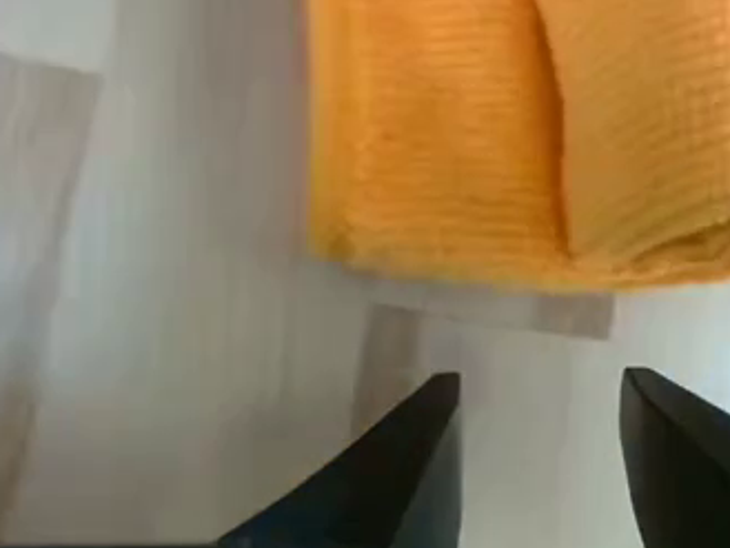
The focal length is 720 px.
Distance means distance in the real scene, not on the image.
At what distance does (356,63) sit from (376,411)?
2.20 inches

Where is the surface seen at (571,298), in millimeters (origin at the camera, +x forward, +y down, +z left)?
(129, 4, -38)

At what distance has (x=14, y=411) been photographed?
0.108 m

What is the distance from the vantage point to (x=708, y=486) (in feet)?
0.227

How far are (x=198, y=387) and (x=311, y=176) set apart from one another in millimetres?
36

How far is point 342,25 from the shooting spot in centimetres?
11.1

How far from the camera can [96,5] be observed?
112mm

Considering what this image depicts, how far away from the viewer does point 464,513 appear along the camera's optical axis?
12.4cm

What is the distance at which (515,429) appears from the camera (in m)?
0.126

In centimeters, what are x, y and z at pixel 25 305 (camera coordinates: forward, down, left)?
(10.9, 0.4, 4.7)

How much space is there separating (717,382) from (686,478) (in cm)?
7.1

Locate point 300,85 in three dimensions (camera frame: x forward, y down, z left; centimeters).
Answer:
(11.8, -3.0, 1.0)

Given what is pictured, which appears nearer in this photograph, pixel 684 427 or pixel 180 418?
pixel 684 427

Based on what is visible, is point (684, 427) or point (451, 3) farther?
point (451, 3)

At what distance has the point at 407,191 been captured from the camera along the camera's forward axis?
0.109m

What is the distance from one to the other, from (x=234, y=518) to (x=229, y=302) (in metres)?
0.033

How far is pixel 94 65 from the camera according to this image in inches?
4.39

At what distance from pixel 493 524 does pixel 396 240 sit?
0.180 ft

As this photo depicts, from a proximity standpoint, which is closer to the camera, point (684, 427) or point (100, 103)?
point (684, 427)

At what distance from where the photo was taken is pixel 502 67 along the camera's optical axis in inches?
4.26
